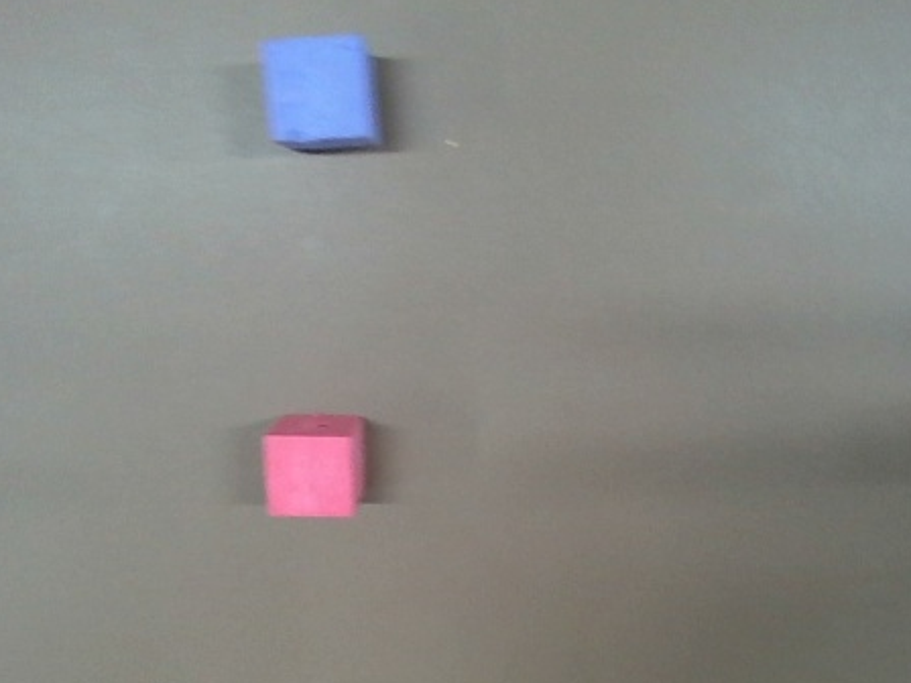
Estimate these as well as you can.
### Check whether the block at 322,78 measures more than 30 millimeters from side to side.
A. Yes
B. No
A

### How wide should I open the fingers to get around the red-pink cube at 312,450?
A. 106 millimeters
B. 67 millimeters
B

### Let me know the depth of the red-pink cube at 312,450.
A. 125 millimeters
B. 544 millimeters
C. 333 millimeters
D. 204 millimeters
B

